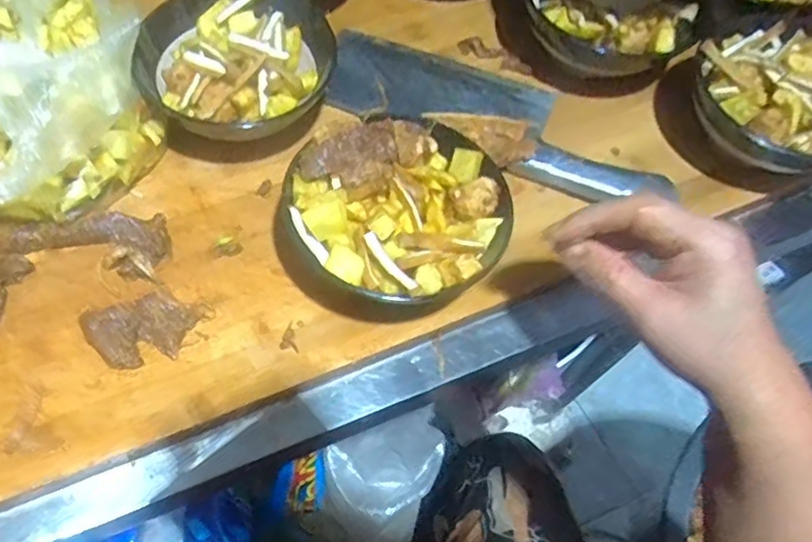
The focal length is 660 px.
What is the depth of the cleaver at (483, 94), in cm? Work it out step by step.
Endpoints: (336, 58), (673, 188)
Physical size ≈ 26.5 cm
Size in the image = √((673 − 336)² + (188 − 58)²) = 361 px
Distance = focal length × physical size / size in the image = 660 × 26.5 / 361 = 48.4 cm
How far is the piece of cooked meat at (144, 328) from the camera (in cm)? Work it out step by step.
Endpoints: (89, 344), (210, 309)
Physical size ≈ 7.3 cm
Size in the image = √((210 − 89)² + (344 − 309)²) = 126 px
Distance = focal length × physical size / size in the image = 660 × 7.3 / 126 = 38.2 cm
